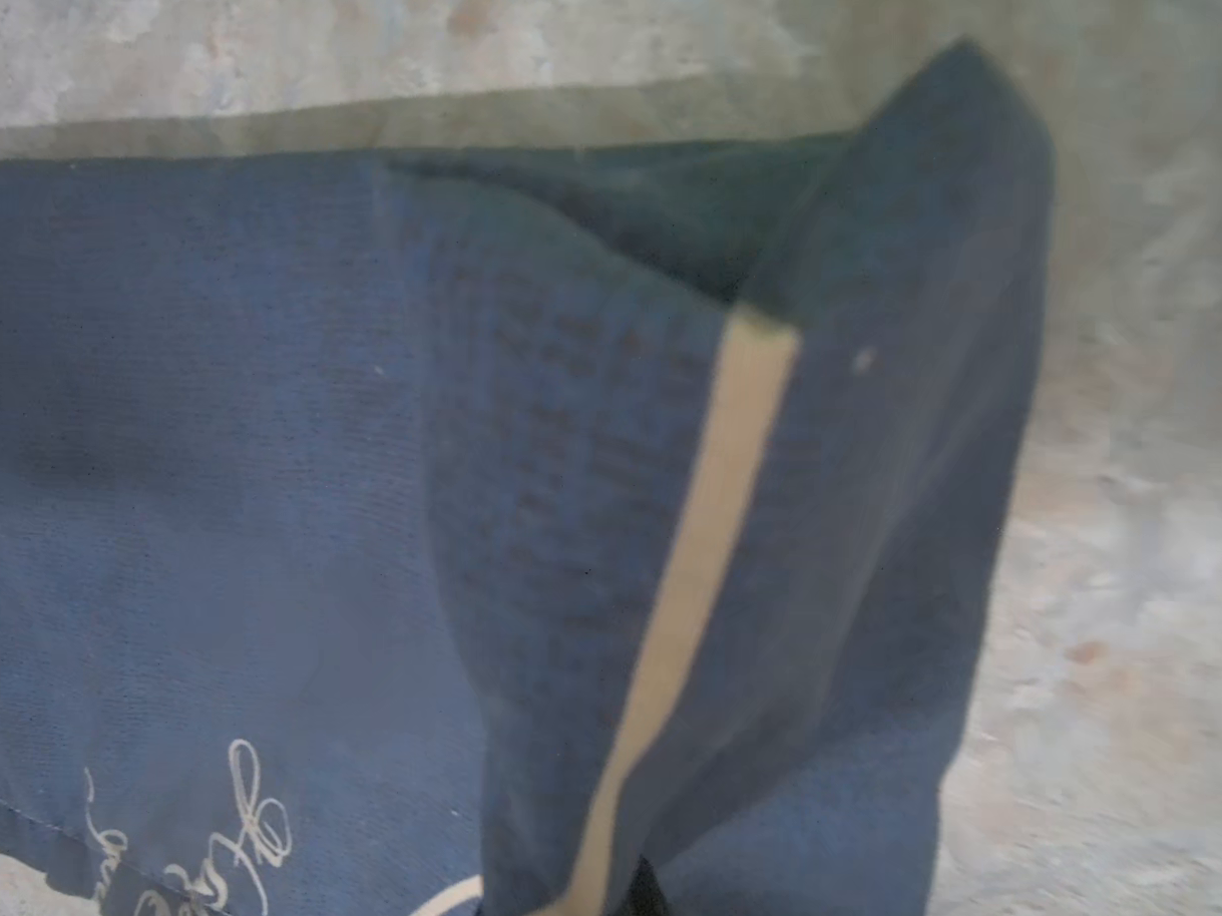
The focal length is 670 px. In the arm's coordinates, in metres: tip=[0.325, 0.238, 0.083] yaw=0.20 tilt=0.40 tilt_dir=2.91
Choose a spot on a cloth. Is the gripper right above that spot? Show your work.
Cloth: at (91, 554)
Going straight down, the gripper lands at: (683, 640)
Offset right in the picture ≈ -0.168 m
Offset up in the picture ≈ 0.001 m
Picture right, in the arm's axes = (cos(yaw), sin(yaw)) = (cos(0.20), sin(0.20)) = (0.980, 0.199)
Picture up, in the arm's axes = (-sin(yaw), cos(yaw)) = (-0.199, 0.980)
Move = offset right × picture right + offset up × picture up = -0.168 × (0.980, 0.199) + 0.001 × (-0.199, 0.980) = (-0.165, -0.032) m
Goal = tip + move = (0.325, 0.238) + (-0.165, -0.032) = (0.160, 0.206) m
Distance to move = √((-0.165)² + (-0.032)²) = 0.168 m
Lined up (within 0.02 m)? 0.168 ≥ 0.02, so no
